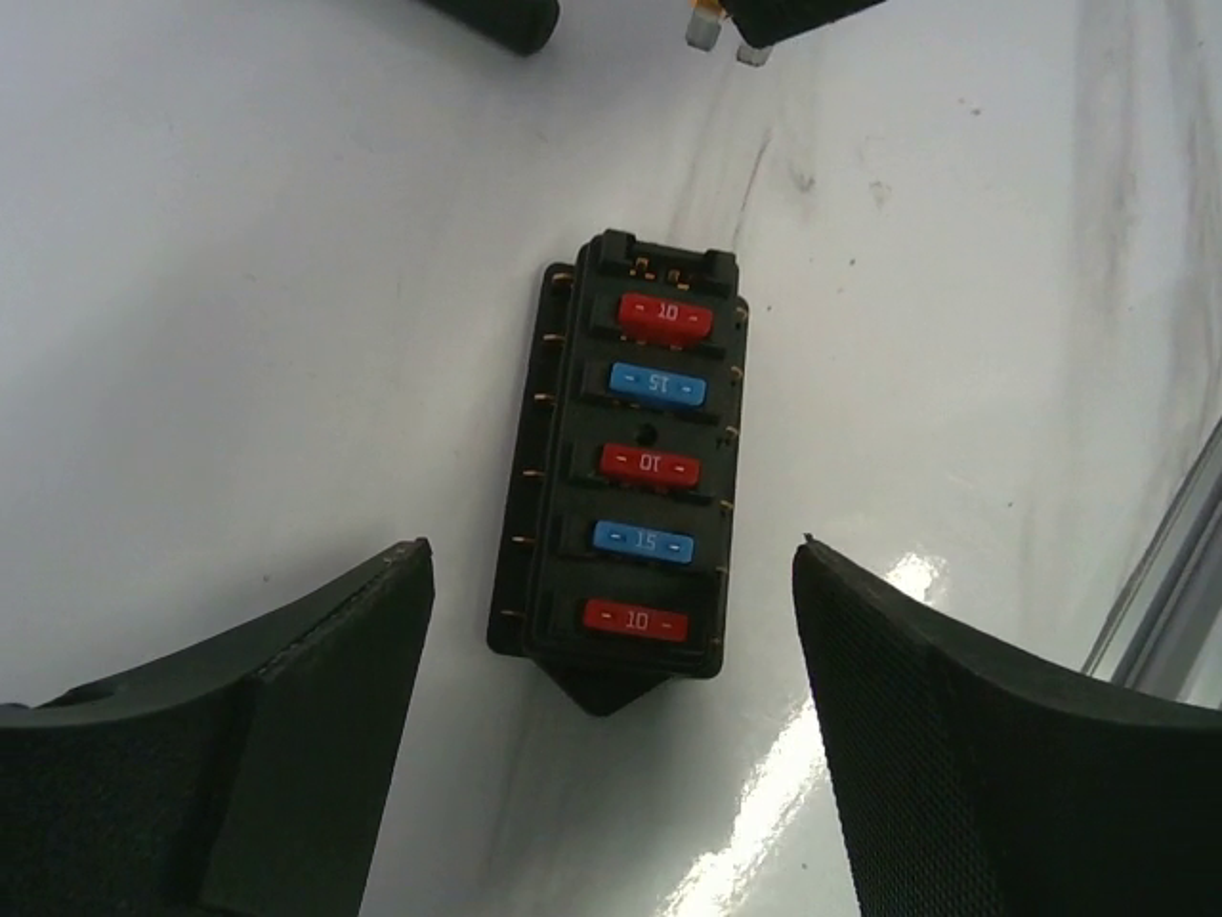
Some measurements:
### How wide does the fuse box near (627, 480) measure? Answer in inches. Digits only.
1.9

